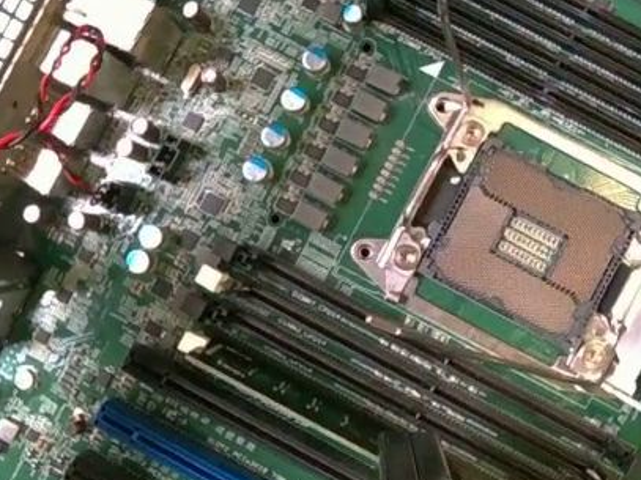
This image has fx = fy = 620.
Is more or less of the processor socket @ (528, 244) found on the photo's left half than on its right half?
less
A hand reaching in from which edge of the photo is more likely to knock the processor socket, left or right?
right
